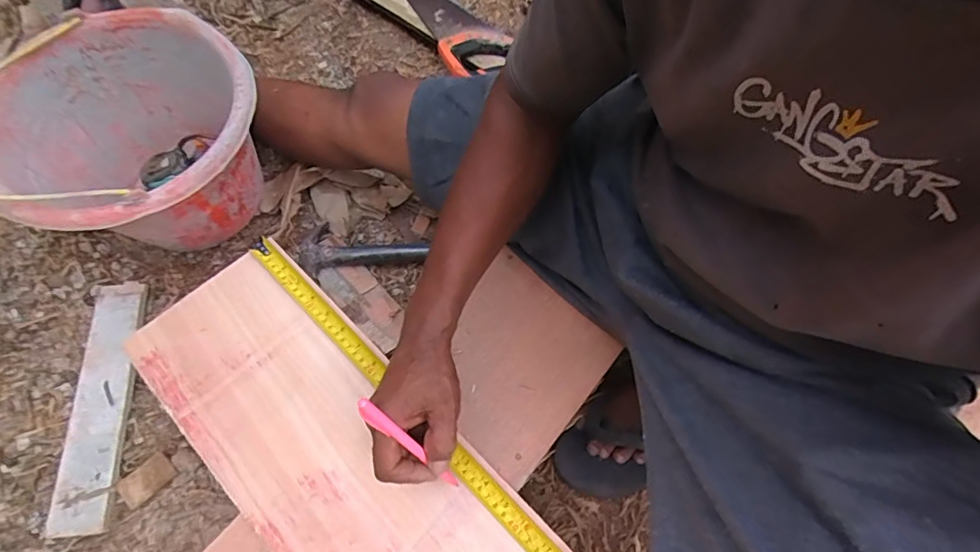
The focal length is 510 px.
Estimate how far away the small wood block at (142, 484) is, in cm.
58.9
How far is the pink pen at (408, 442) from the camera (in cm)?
42.0
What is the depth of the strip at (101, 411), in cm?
61.8
